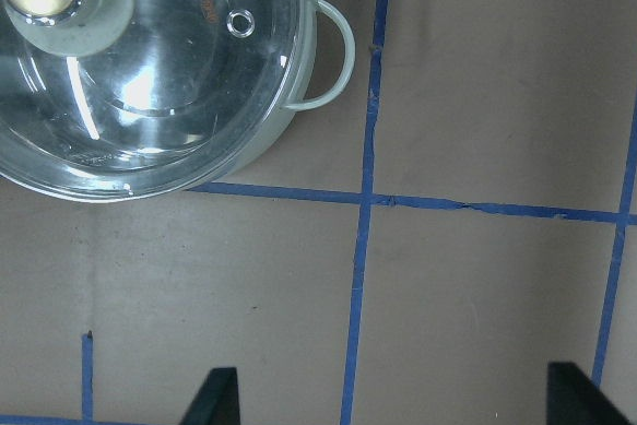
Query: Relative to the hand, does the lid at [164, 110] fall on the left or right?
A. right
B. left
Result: B. left
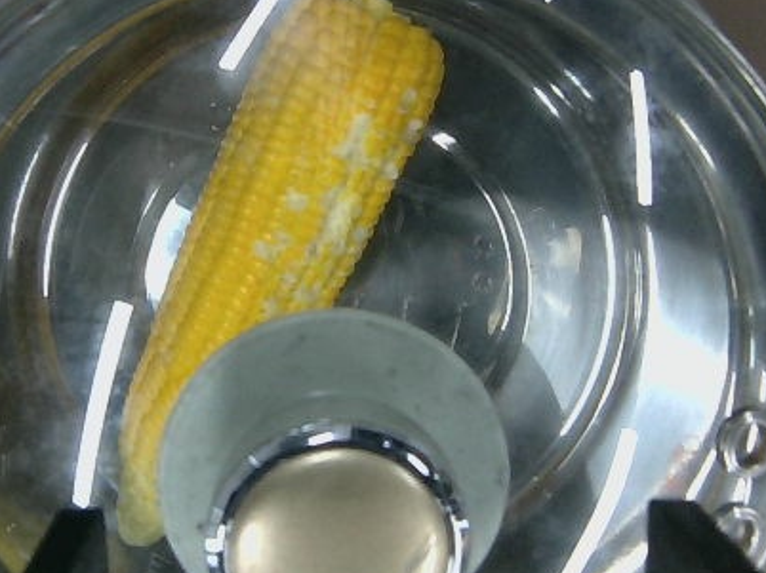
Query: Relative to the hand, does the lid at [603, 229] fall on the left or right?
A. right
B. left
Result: A. right
